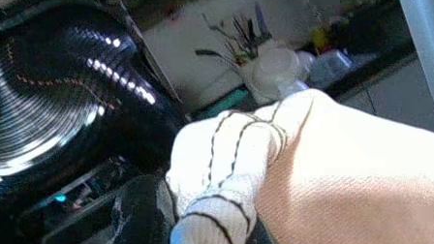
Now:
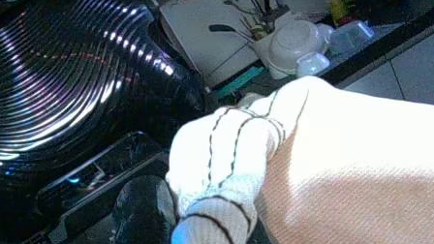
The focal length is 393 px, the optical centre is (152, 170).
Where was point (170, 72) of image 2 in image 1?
[151, 100]
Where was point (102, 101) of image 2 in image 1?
[86, 126]
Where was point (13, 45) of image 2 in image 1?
[0, 71]
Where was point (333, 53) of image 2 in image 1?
[313, 81]
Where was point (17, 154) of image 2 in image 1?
[1, 178]
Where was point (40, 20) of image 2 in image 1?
[27, 48]
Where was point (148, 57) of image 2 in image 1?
[131, 86]
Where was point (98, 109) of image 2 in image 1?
[82, 134]
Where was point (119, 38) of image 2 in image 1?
[103, 67]
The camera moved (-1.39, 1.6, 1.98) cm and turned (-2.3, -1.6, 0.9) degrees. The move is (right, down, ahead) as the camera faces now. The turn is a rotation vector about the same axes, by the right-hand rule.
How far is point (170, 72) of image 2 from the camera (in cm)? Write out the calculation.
Match in image 1: (151, 100)
Lens distortion: small
Corrected for the turn = (151, 100) rotated by (2.3, 1.6, -0.9) degrees = (161, 84)
Parallax in y = 84 - 72 = 12 px
Pixels from centre = 84 - 170 = -86 px
Depth = (focal length · move down - pixels from centre · move ahead) / parallax = (393 · 1.6 - (-86) · 1.98) / 12 = (628.8 - (-170.28)) / 12 = 799.08 / 12 = 66.6 cm
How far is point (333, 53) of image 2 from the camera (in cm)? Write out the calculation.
Match in image 1: (313, 81)
Lens distortion: small
Corrected for the turn = (313, 81) rotated by (2.3, 1.6, -0.9) degrees = (326, 60)
Parallax in x = 326 - 333 = -7 px, too small to triangulate
Estimated depth ≈ 136.2 cm
